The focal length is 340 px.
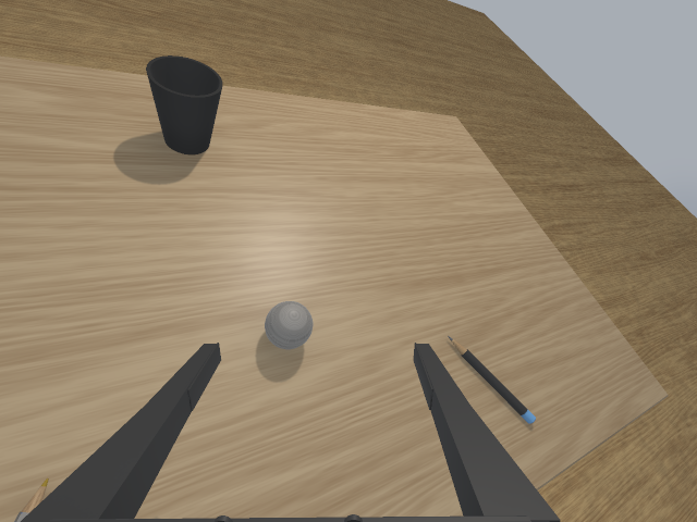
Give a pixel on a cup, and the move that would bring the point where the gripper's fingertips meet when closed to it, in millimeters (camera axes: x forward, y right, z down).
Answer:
(182, 110), offset (133, -142, -195)

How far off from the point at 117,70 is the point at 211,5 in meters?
1.05

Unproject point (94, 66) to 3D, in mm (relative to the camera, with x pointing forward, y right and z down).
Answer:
(1541, -1166, -891)

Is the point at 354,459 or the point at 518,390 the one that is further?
the point at 518,390

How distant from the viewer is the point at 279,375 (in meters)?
0.28

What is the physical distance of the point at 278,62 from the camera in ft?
7.01

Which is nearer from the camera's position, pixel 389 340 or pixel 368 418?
pixel 368 418

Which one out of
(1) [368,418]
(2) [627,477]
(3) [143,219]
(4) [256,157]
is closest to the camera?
(1) [368,418]

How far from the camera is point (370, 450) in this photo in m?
0.27

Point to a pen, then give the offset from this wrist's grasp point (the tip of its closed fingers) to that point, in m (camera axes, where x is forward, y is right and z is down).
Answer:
(494,383), offset (0.147, 0.164, 0.072)

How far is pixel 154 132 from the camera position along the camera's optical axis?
0.37 m

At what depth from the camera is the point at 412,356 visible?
33.0 cm

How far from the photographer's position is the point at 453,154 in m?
0.59

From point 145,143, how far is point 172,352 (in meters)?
0.24

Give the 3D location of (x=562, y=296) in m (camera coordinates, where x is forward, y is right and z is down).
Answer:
(0.470, 0.299, 0.049)

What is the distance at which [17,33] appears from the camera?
1.49 metres

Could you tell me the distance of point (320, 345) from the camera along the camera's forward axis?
303mm

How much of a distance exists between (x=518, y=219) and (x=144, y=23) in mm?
2302

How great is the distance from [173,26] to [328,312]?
7.774ft

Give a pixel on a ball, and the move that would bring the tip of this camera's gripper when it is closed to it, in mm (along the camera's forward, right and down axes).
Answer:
(289,325), offset (73, -29, 0)
